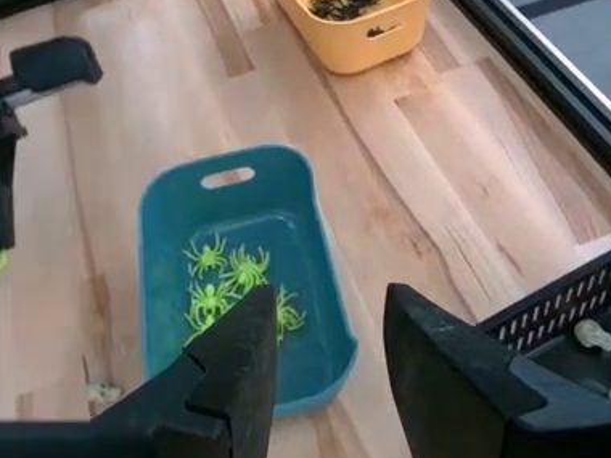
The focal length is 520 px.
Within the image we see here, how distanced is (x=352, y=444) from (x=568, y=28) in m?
1.750

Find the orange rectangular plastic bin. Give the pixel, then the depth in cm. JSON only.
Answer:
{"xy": [407, 13], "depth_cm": 38.8}

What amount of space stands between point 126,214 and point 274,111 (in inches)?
5.44

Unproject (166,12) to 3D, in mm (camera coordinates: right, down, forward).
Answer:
(-135, -210, 500)

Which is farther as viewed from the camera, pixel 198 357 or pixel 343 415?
pixel 343 415

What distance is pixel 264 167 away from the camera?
0.325 m

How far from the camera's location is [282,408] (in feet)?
0.768

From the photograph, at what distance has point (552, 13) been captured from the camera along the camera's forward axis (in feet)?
5.541

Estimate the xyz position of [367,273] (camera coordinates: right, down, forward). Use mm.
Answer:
(38, 28, 329)

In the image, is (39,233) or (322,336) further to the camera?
(39,233)

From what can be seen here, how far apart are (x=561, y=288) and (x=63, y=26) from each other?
499 mm

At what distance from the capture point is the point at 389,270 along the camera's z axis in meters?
0.329

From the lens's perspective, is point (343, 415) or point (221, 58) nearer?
point (343, 415)

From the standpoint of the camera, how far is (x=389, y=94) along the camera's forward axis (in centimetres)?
40.8

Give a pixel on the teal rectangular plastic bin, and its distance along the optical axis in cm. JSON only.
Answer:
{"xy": [166, 216], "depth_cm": 32.3}

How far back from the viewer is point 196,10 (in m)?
0.496

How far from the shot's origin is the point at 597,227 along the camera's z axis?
1.076 ft

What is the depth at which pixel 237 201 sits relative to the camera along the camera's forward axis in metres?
0.343

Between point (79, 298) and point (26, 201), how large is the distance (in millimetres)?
104
